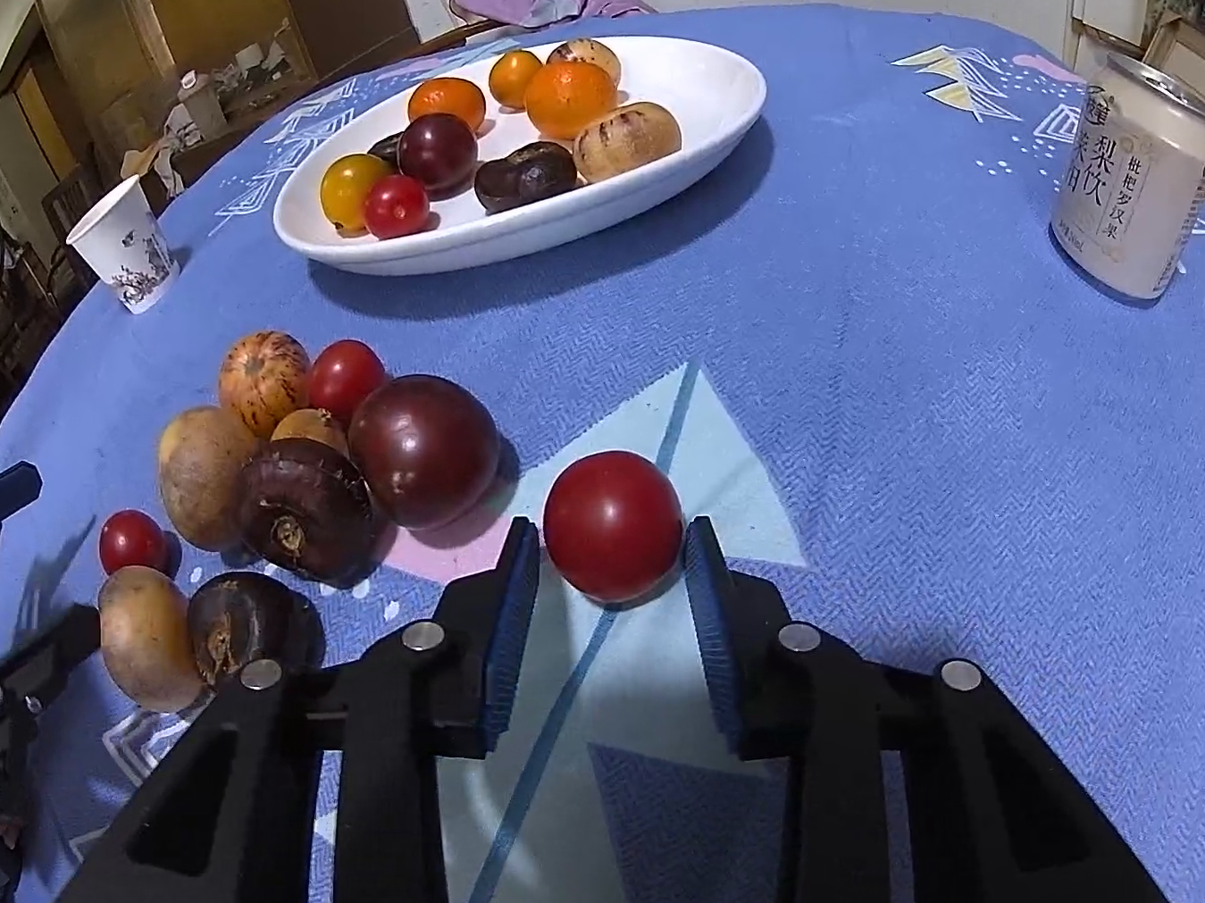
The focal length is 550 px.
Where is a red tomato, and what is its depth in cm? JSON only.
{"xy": [612, 523], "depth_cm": 10.9}
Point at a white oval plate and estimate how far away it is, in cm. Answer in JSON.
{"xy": [699, 150], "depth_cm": 17.8}
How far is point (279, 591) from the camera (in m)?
0.120
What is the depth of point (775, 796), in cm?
8.9
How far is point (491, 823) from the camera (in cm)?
9.2
